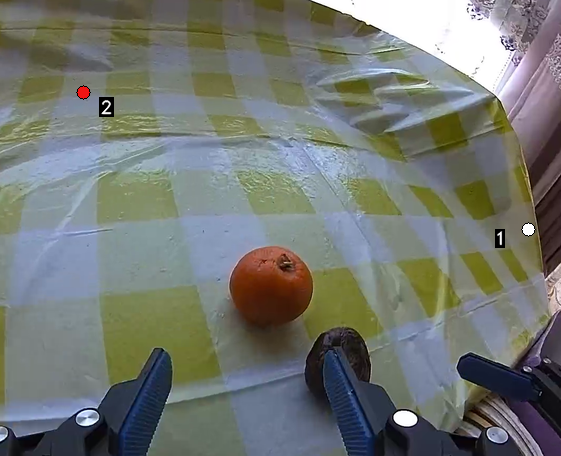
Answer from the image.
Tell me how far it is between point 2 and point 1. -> 641 mm.
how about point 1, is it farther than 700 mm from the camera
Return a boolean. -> False
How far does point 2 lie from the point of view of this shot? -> 312 mm.
